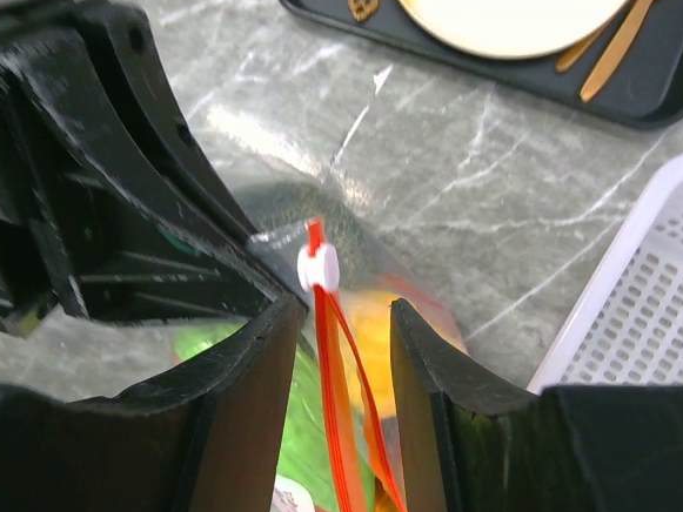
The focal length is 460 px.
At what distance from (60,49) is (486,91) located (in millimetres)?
323

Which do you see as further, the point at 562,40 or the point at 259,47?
the point at 259,47

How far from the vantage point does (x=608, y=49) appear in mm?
350

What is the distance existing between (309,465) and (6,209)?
5.62 inches

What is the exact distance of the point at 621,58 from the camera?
350 mm

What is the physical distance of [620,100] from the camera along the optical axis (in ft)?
1.162

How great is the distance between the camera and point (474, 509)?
2.14 inches

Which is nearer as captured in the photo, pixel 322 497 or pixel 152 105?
pixel 152 105

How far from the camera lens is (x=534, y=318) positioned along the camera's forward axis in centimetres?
36.3

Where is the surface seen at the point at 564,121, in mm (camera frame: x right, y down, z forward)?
(179, -108, 361)

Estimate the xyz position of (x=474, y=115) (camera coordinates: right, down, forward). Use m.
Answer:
(0.108, -0.114, 0.369)

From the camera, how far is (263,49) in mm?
389

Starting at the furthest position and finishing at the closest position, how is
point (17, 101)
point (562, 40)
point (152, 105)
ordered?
1. point (562, 40)
2. point (152, 105)
3. point (17, 101)

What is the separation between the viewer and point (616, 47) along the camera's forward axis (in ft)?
1.147

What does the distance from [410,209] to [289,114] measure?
0.129 m

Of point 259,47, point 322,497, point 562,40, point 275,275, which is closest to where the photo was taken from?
point 275,275

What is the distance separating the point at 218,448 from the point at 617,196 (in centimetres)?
37.9

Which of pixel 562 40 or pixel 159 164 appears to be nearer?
pixel 159 164

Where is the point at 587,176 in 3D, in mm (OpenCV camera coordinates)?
(195, -63, 359)

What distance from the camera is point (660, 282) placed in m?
0.346

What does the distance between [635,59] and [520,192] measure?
138mm

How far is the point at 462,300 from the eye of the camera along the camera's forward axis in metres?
0.370

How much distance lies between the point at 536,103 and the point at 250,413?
0.357 metres
